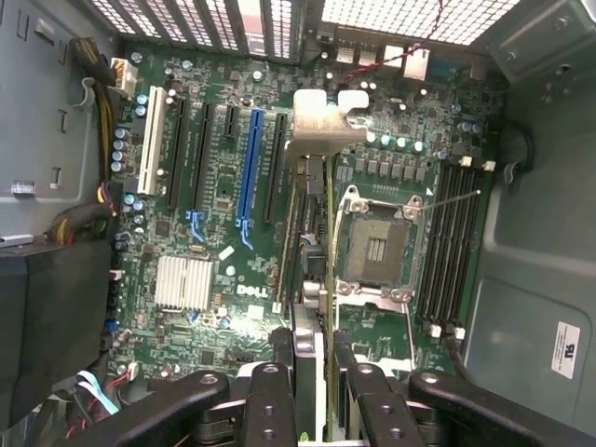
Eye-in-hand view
Regarding the picture, is the silver heatsink down or up from the gpu?

down

Which way, left or right, should the gpu be dragged across the image to reach the motherboard located at (x=214, y=241)?

left

In the camera's frame, what displacement brings the motherboard located at (x=214, y=241) to where the silver heatsink located at (x=182, y=282) is? Give left/right, up/down and forward/back. In m, please. Roughly is fine.

left 0.02m; down 0.03m; back 0.01m

Which horizontal direction in the frame leads the CPU socket to the motherboard located at (x=214, y=241)?

left

